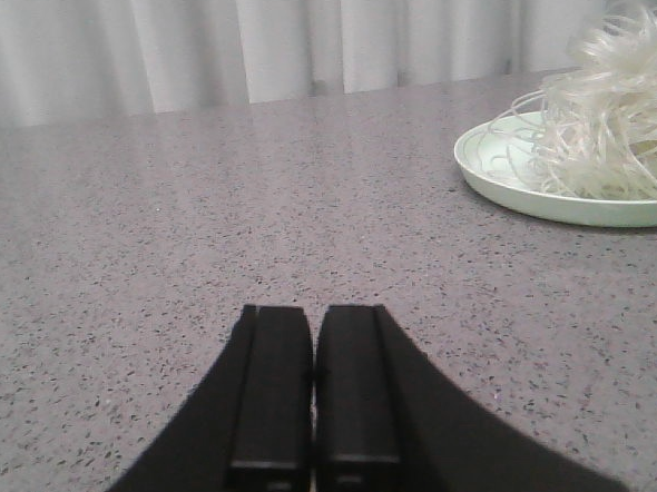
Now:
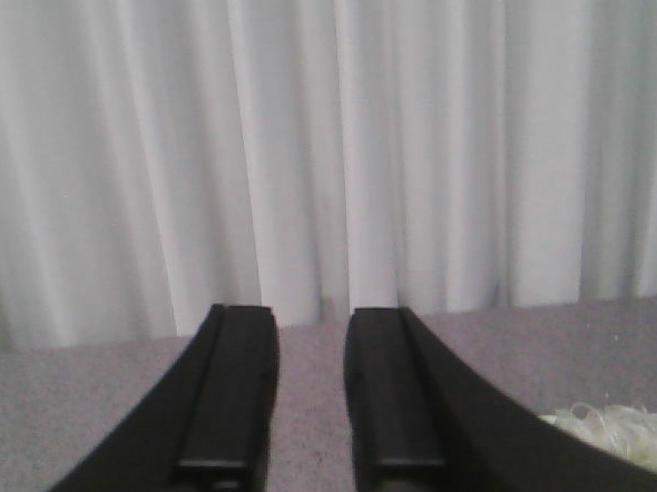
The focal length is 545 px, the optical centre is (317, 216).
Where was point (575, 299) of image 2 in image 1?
hidden
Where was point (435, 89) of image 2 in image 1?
out of view
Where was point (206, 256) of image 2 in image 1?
[183, 20]
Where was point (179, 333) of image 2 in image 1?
[157, 109]
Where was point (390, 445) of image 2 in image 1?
on the gripper
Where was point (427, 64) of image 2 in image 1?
out of view
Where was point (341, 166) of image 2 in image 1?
out of view
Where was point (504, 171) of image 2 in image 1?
out of view
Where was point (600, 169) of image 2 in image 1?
out of view
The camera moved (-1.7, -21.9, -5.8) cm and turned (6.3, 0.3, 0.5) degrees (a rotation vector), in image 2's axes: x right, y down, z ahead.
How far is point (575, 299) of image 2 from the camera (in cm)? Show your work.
Same point in image 1: hidden, so can't triangulate
Depth by eye ≈ 75.9 cm
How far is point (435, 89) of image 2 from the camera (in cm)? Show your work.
Same point in image 1: out of view, so can't triangulate
Depth by eye ≈ 68.8 cm
